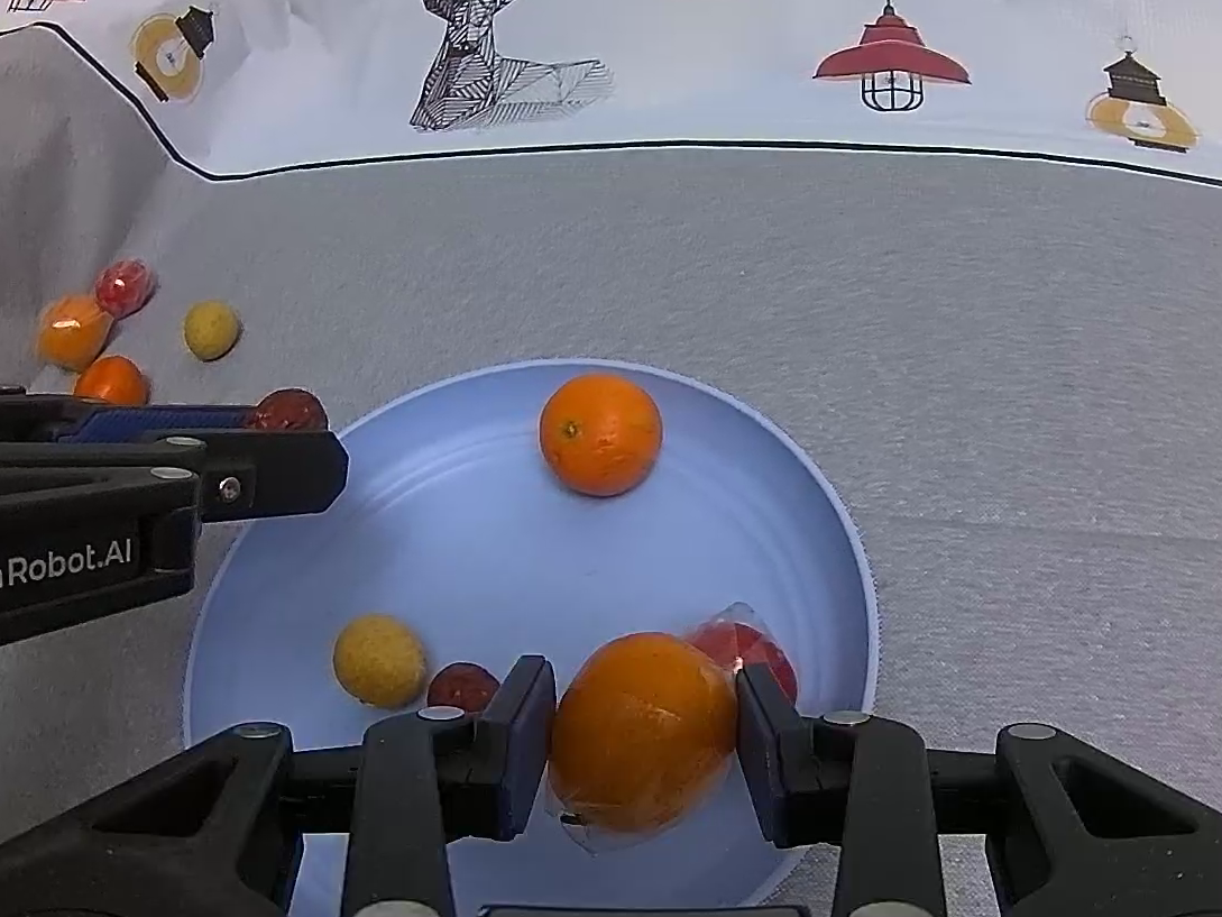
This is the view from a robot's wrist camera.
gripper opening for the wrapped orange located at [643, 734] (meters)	0.03
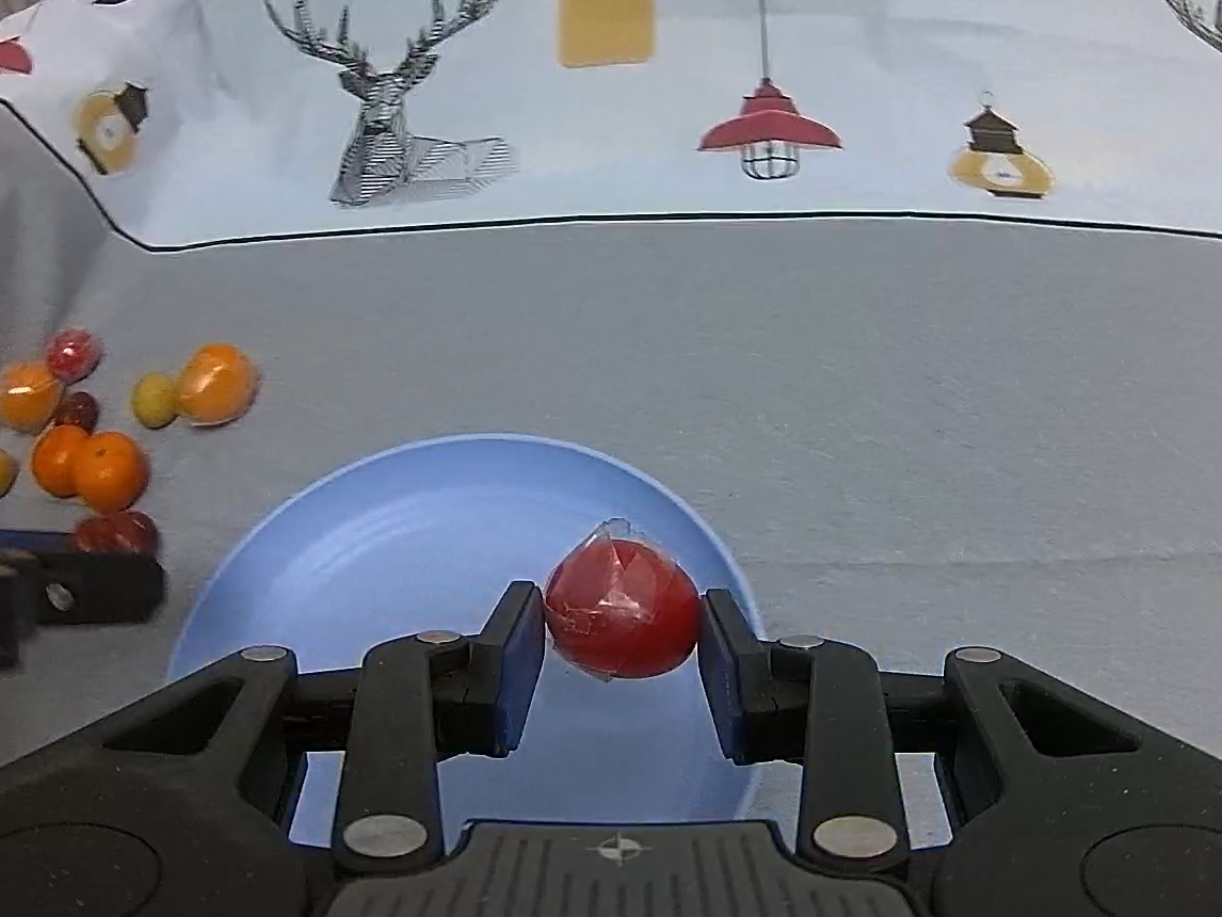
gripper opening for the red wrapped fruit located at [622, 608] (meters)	0.03
